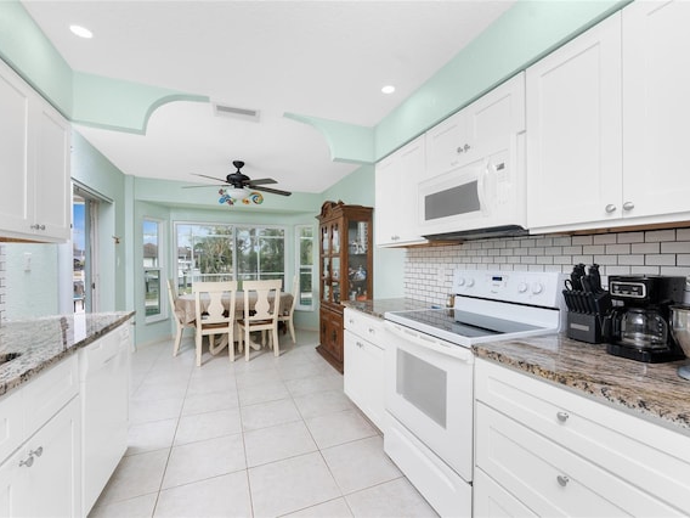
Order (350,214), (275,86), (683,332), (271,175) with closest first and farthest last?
(683,332)
(275,86)
(350,214)
(271,175)

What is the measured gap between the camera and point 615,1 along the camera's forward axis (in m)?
1.10

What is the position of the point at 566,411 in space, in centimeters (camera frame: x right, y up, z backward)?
(69, -48, -97)

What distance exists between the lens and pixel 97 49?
1.85m

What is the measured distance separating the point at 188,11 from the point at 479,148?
5.23 ft

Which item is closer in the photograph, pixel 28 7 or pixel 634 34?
pixel 634 34

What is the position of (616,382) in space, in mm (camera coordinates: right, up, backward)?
(784, -355, -883)

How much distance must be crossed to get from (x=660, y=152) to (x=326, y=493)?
212cm

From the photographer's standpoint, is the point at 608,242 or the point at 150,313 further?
the point at 150,313

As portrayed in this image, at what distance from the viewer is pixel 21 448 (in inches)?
42.0

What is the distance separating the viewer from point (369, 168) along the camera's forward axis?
3.81 meters

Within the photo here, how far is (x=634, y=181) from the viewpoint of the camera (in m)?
1.07

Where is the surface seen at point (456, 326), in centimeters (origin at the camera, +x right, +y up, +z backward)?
(58, -35, -164)

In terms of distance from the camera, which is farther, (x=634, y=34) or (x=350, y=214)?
(x=350, y=214)

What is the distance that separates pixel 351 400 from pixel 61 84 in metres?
2.92

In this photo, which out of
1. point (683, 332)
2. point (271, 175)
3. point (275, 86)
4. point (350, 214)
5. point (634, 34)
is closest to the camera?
point (683, 332)

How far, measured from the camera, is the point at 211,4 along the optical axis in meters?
1.54

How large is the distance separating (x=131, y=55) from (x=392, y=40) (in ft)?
4.85

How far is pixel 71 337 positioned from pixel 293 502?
134cm

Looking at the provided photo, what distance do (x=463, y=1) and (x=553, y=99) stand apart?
636mm

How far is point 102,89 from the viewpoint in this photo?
2100 mm

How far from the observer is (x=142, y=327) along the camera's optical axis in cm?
481

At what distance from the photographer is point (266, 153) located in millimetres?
3775
